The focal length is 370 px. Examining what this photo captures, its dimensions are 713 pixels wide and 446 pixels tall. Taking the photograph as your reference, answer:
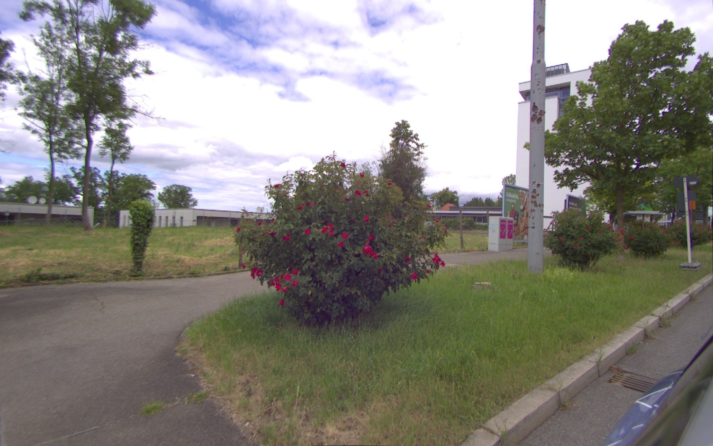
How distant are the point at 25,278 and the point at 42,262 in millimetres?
1680

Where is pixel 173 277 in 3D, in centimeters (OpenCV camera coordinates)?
(-391, 123, 812)

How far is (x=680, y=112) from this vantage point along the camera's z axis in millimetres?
12113

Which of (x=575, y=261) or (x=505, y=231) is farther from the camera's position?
(x=505, y=231)

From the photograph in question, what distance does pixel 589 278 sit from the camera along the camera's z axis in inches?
310

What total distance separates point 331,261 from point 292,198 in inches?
37.1

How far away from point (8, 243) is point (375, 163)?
38151 millimetres

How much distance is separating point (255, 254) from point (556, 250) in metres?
9.57

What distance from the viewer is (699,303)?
6.97 metres

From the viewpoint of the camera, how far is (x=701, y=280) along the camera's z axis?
8935 mm

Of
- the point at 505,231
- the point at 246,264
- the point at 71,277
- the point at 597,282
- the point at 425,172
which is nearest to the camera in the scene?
the point at 246,264

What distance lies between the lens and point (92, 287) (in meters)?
6.55

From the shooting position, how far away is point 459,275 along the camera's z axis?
736 cm

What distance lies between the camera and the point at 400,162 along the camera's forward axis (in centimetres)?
4641

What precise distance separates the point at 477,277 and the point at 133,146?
28267mm

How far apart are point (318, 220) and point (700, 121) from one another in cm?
1394

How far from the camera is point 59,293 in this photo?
6.01 metres

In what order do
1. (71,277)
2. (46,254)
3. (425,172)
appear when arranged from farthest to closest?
(425,172), (46,254), (71,277)

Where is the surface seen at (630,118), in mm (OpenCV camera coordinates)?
(10237, -3527, 13523)

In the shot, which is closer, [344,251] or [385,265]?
[344,251]

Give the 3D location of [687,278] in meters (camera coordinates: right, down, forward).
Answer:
(8.23, 1.40, 9.04)

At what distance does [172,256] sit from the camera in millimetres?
10029

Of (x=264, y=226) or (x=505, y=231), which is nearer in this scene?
(x=264, y=226)
